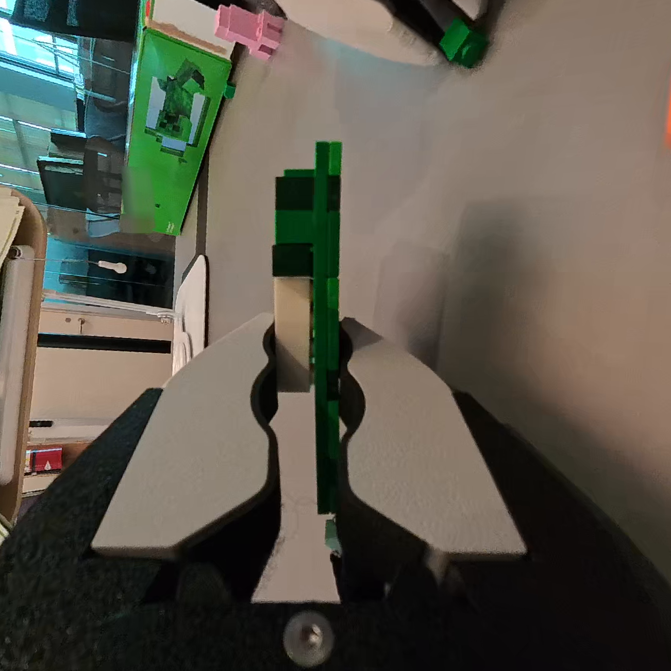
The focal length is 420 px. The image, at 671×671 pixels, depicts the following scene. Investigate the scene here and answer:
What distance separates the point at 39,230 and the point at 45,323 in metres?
3.550

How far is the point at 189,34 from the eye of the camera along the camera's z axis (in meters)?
0.334

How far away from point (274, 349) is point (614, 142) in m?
0.092

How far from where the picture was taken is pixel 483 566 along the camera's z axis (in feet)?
0.204

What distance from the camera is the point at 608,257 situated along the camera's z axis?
0.093 m

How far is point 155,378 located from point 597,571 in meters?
3.965

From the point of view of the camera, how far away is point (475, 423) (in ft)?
0.291

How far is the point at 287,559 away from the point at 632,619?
0.181 m

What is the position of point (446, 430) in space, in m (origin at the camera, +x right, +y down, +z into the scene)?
(0.022, 0.020, 0.086)

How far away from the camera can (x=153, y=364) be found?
11.932ft

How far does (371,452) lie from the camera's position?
0.079 metres

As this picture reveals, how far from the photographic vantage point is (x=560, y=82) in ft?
0.349

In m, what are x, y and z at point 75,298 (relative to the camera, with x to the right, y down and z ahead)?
(-0.277, -0.038, 0.418)

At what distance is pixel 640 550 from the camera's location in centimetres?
8.2

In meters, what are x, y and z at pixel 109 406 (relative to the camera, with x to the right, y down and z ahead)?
(-1.957, 0.616, 3.375)

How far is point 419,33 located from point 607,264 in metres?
0.090

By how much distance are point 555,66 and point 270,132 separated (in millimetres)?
212

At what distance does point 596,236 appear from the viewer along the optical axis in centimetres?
9.5
